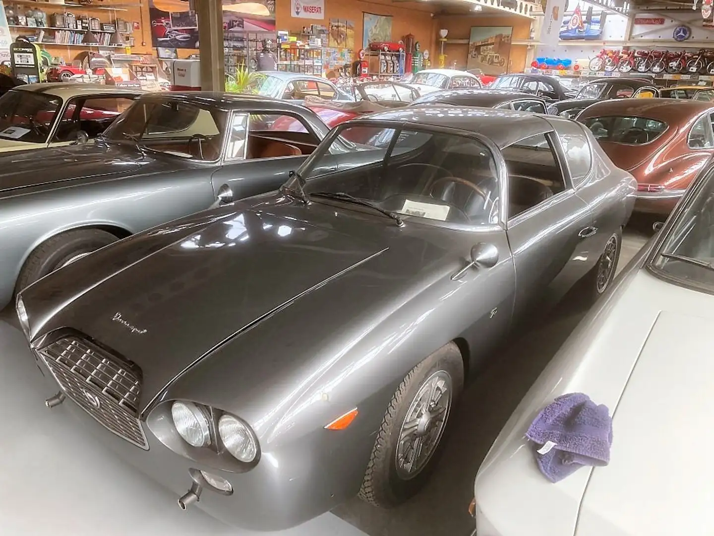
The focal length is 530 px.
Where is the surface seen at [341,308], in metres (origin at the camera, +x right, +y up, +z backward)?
(-0.05, -0.13, -1.77)

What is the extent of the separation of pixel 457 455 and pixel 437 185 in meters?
1.23

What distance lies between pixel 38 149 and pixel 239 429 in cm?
356

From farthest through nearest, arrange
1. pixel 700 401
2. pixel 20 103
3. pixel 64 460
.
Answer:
pixel 20 103 → pixel 64 460 → pixel 700 401

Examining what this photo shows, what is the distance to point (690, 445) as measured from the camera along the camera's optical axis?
49.2 inches

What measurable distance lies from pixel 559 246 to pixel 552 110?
546 cm

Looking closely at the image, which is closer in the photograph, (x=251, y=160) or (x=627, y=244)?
(x=251, y=160)

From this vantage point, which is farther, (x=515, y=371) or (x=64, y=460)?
(x=515, y=371)

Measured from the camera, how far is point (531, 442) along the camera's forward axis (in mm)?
1323

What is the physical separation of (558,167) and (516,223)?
2.53ft

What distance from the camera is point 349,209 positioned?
250 cm

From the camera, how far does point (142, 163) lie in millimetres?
3539

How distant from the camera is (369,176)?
292cm

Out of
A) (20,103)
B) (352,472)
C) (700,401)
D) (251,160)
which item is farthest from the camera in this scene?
(20,103)

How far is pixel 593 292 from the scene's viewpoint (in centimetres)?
345

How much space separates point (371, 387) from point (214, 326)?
0.54 meters

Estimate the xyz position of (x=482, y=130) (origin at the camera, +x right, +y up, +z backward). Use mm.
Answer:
(607, 665, -2568)

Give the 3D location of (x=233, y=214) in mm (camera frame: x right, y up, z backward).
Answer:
(-602, 260, -2588)

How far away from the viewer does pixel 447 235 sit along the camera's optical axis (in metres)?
2.26

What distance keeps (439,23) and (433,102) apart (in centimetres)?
1240

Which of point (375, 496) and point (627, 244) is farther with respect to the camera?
point (627, 244)

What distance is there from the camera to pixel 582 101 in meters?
8.04

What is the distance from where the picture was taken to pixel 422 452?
205 centimetres
